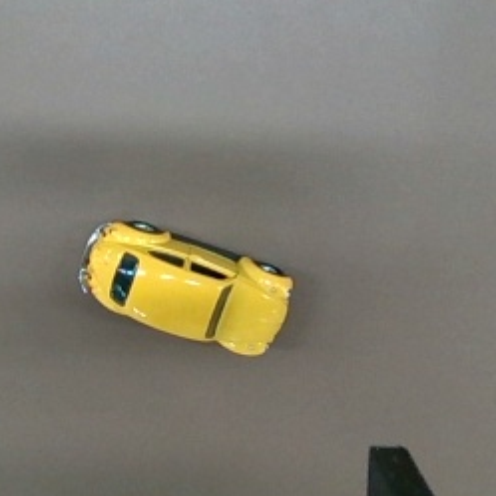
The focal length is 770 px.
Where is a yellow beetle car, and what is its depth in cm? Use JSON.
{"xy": [196, 291], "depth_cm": 37.6}
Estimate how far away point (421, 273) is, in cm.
41.2
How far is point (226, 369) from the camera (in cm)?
42.3
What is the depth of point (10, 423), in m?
0.428
